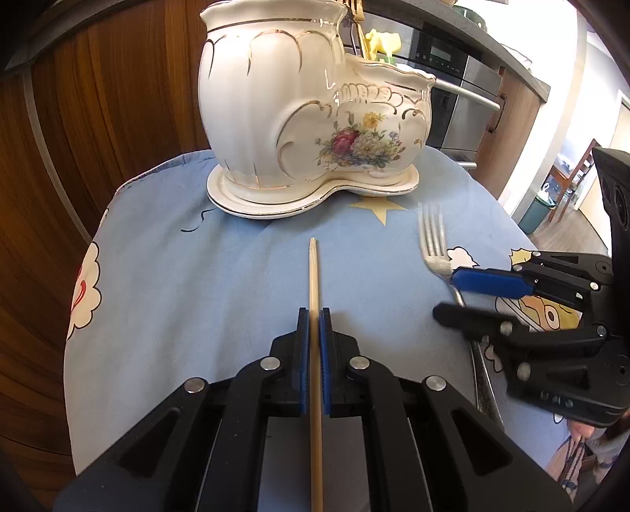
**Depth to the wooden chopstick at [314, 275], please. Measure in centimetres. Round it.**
approx. 15cm

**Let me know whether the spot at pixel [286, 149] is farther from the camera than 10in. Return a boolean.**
false

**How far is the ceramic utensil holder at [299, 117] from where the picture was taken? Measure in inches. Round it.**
approx. 4in

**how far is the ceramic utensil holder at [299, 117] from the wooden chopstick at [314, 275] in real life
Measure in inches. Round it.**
approx. 4in

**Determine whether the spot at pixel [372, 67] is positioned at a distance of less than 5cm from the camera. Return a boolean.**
false

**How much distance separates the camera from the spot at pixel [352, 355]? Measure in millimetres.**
approx. 87mm

